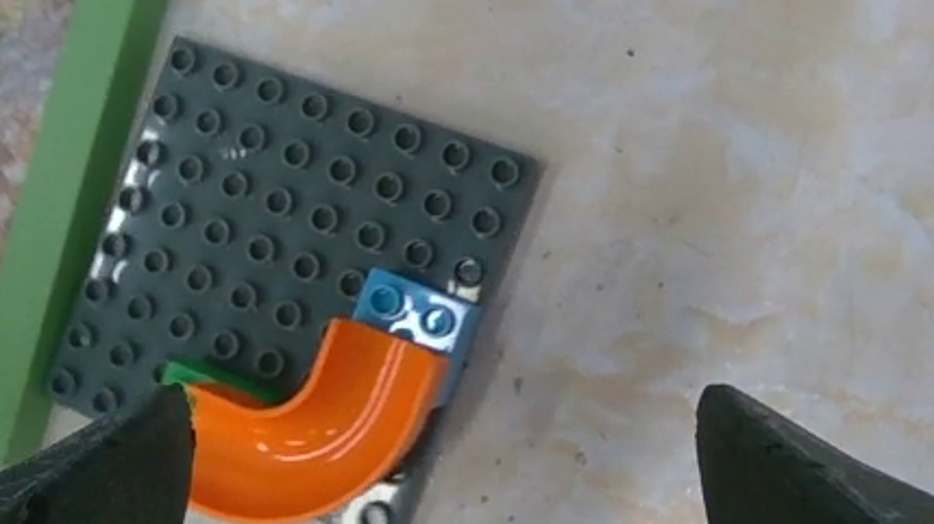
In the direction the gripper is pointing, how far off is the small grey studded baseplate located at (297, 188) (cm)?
13.5 cm along the approach axis.
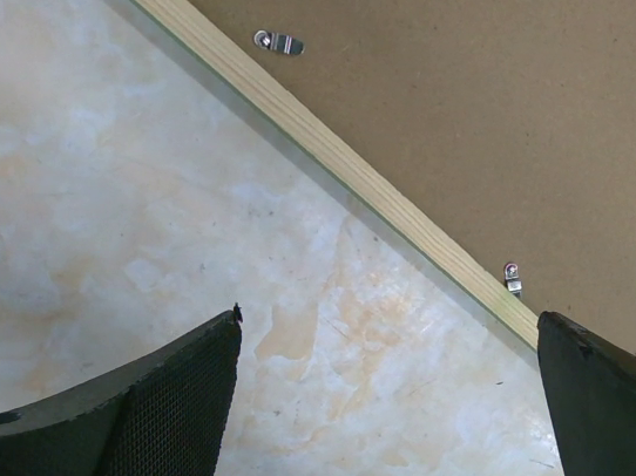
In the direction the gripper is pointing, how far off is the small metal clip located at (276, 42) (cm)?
15.0 cm along the approach axis.
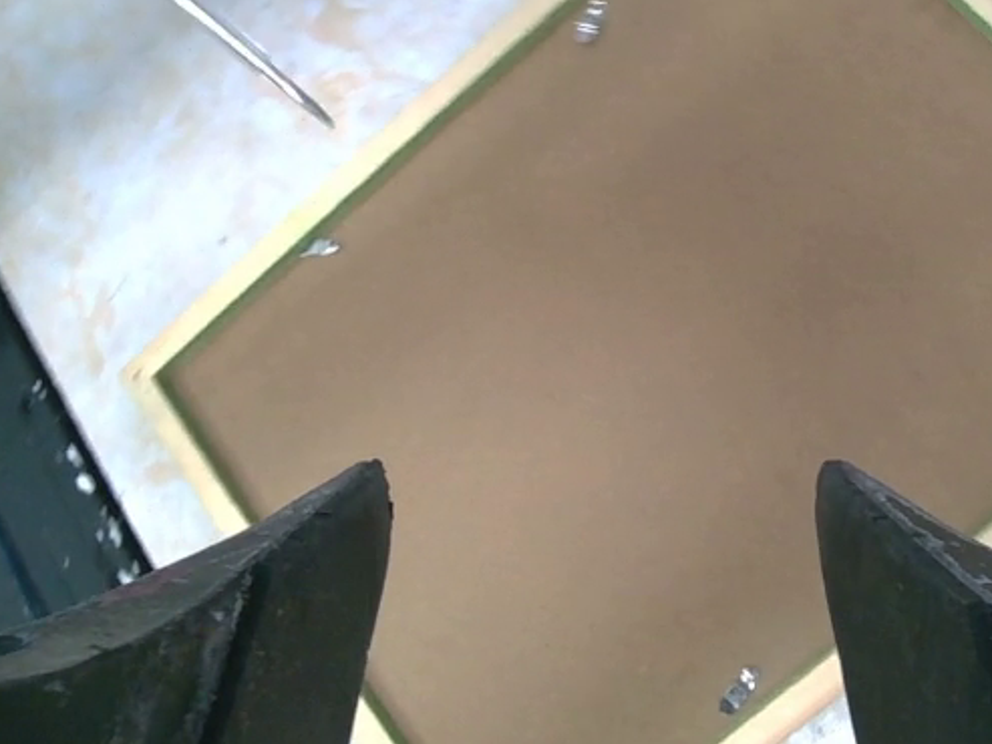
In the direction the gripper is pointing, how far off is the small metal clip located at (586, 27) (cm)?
31.3 cm along the approach axis.
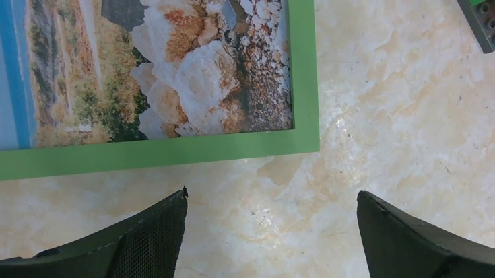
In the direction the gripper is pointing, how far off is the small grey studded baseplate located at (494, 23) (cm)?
19.0 cm along the approach axis.
